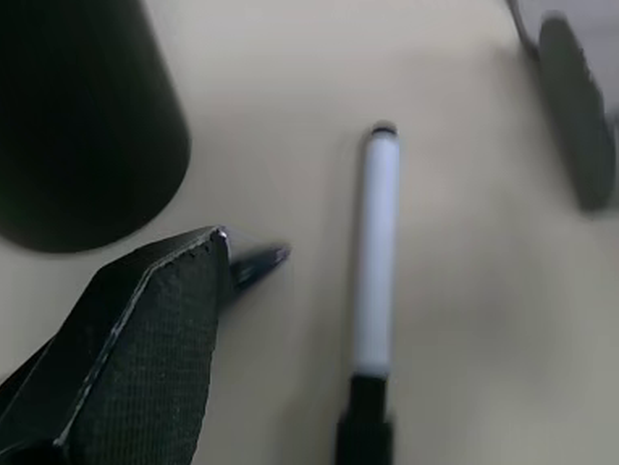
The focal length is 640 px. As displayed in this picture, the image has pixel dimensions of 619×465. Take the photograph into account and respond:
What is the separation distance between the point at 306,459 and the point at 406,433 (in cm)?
2.4

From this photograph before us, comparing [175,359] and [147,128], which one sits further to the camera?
[147,128]

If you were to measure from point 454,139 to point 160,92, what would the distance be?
0.084 meters

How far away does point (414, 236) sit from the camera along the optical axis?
0.173m

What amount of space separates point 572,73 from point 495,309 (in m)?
0.068

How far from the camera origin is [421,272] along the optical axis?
0.550ft

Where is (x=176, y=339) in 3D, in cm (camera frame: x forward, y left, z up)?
(8.3, 1.6, -1.3)

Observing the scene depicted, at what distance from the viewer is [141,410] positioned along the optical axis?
72 mm

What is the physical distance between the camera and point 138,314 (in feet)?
0.241

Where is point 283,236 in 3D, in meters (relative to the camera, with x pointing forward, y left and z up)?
(0.179, 0.007, -0.001)

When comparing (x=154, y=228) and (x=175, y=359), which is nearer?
(x=175, y=359)

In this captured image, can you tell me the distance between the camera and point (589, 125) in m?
0.159

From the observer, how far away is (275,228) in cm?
18.0

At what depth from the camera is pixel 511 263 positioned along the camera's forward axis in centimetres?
16.5

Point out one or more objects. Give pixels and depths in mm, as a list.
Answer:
- white marker [370,288]: 166 mm

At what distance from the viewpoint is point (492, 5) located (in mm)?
209

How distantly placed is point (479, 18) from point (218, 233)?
14.5 cm

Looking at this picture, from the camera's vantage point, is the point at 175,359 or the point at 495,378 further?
the point at 495,378
